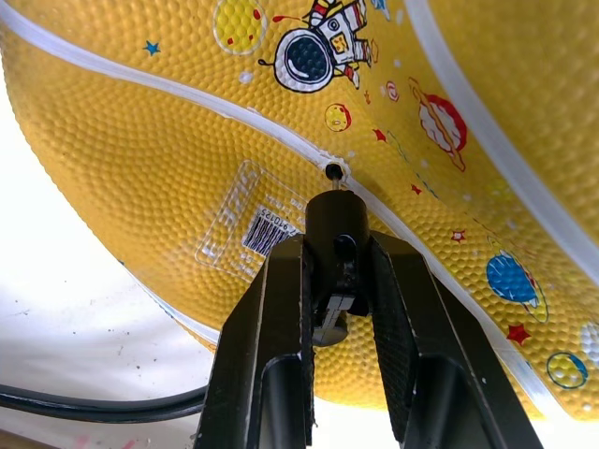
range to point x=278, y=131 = 10.8cm
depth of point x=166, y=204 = 10.0cm
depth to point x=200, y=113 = 10.3cm
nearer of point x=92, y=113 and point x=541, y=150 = point x=541, y=150
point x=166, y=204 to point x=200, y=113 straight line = 2.7cm
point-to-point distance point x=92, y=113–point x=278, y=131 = 4.9cm
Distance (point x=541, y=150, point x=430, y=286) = 3.1cm
